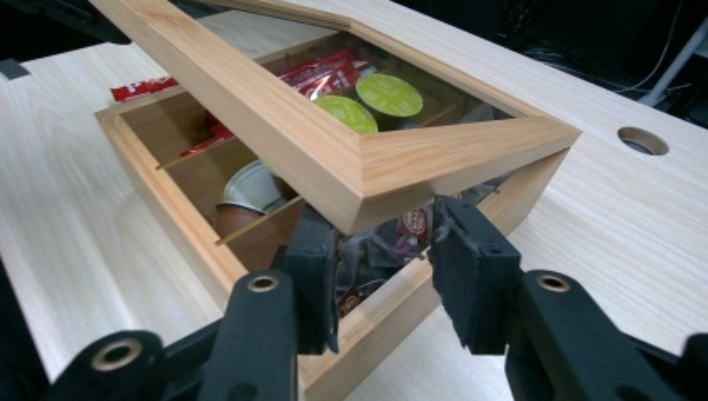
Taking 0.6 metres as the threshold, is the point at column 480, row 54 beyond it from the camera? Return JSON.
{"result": false}
